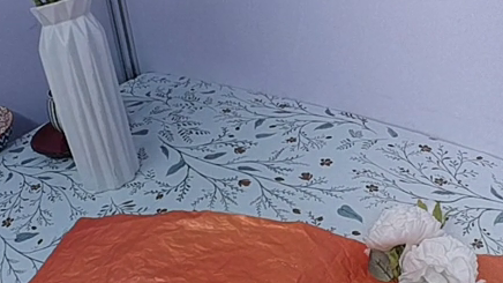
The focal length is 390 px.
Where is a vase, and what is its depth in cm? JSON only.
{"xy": [74, 47], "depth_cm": 38.7}
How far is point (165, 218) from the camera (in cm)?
37.9
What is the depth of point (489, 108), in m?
0.411
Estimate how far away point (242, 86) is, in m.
0.698
